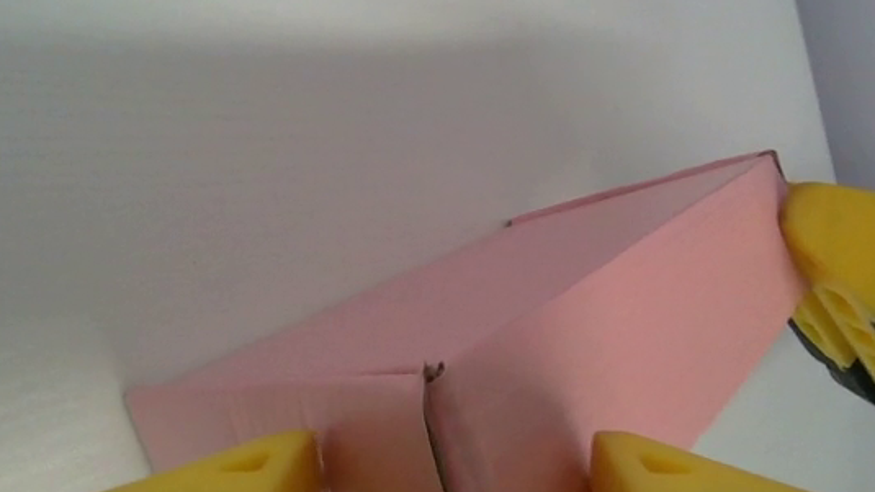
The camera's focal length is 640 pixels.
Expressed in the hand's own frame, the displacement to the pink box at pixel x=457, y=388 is 1 mm left, 20 mm up and 7 mm back.
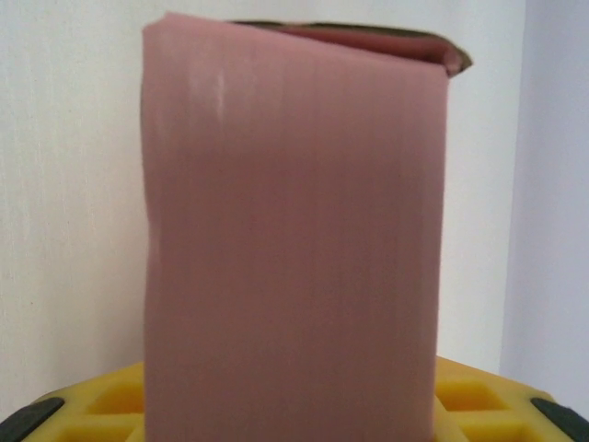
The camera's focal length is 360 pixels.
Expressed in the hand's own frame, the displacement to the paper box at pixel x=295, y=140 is 1 mm left, 60 mm up and 14 mm back.
